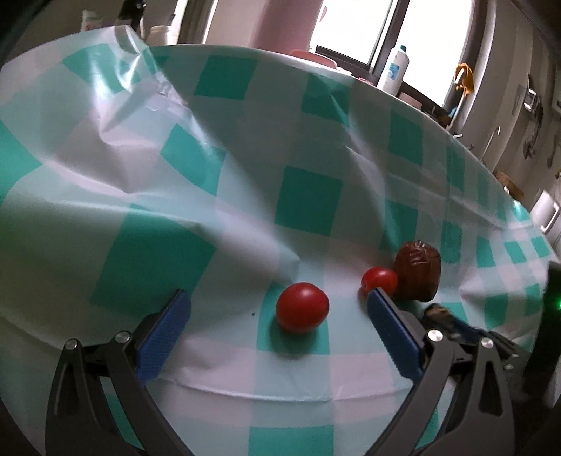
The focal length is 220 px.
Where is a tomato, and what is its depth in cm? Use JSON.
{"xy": [302, 308], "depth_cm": 13.5}
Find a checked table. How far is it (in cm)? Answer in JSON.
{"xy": [309, 196], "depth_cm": 20.0}
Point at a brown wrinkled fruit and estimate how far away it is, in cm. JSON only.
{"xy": [417, 270], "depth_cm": 17.2}
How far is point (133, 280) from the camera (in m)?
0.079
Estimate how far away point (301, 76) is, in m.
0.182
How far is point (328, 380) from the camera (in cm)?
12.3
